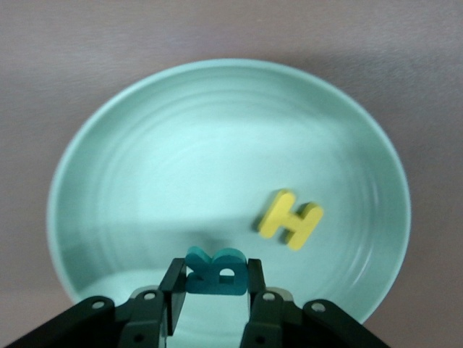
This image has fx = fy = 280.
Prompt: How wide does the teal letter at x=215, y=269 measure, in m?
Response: It measures about 0.030 meters.

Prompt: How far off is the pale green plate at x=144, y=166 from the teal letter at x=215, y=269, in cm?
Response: Around 7.2 centimeters.

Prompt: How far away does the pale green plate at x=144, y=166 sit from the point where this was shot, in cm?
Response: That's 16.5 centimeters.

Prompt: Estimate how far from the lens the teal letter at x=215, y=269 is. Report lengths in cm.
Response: It's roughly 14.8 centimeters from the lens.

